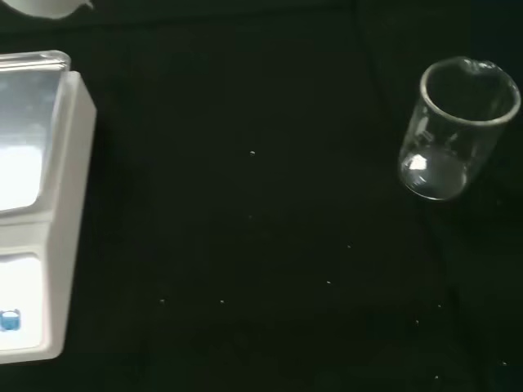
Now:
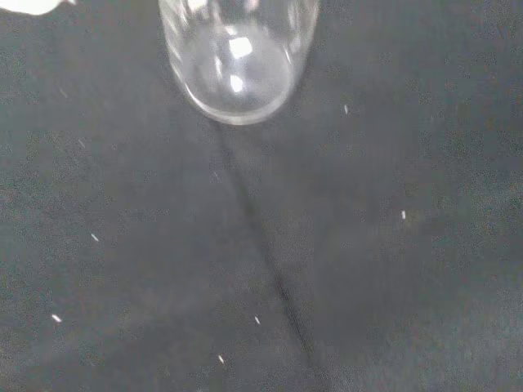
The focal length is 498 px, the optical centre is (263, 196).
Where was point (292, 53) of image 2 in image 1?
[469, 169]
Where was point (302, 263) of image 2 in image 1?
[466, 282]
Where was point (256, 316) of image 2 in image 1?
[438, 304]
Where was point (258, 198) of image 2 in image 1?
[440, 243]
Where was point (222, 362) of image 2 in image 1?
[416, 323]
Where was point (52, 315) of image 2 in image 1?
[324, 280]
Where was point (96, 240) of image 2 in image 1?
[348, 248]
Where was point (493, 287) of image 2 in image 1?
out of view
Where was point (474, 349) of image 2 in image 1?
out of view
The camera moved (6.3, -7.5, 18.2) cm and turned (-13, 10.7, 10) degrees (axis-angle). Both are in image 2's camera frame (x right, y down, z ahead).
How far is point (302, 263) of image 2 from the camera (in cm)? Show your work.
In image 1: (466, 282)
Lens distortion: small
Corrected for the turn = (466, 282) rotated by (13, -10.7, -10) degrees = (365, 140)
Shift in y = 140 − 263 = -123 px
Pixels from centre = 140 − 196 = -56 px
Depth = (focal length × move down − pixels from centre × move ahead) / shift = (498 × (-7.5) − (-56) × 18.2) / (-123) = (-3735 − (-1019.2)) / (-123) = -2715.8 / (-123) = 22.1 cm
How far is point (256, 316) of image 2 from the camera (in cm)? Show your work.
In image 1: (438, 304)
Lens distortion: small
Corrected for the turn = (438, 304) rotated by (13, -10.7, -10) degrees = (342, 165)
Shift in y = 165 − 316 = -151 px
Pixels from centre = 165 − 196 = -31 px
Depth = (focal length × move down − pixels from centre × move ahead) / shift = (498 × (-7.5) − (-31) × 18.2) / (-151) = (-3735 − (-564.2)) / (-151) = -3170.8 / (-151) = 21.0 cm
